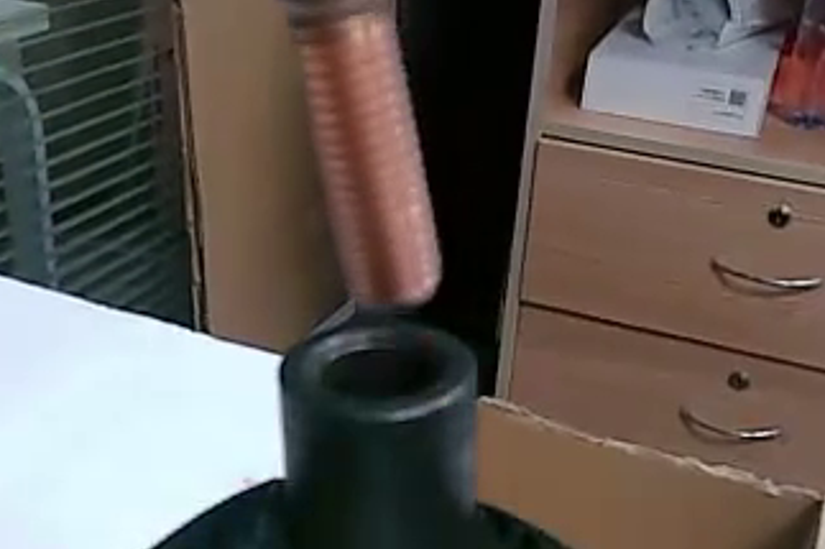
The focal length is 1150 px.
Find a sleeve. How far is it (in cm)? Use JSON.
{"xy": [379, 422], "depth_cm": 11.5}
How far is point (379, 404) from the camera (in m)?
0.12
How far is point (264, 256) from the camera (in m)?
1.40
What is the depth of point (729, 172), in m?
1.12
